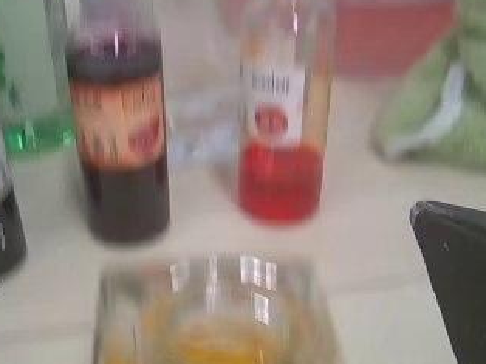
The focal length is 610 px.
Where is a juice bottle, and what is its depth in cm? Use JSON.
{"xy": [285, 45], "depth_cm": 23.9}
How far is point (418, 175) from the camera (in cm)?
30.6
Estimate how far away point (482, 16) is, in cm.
32.9
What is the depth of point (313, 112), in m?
0.26
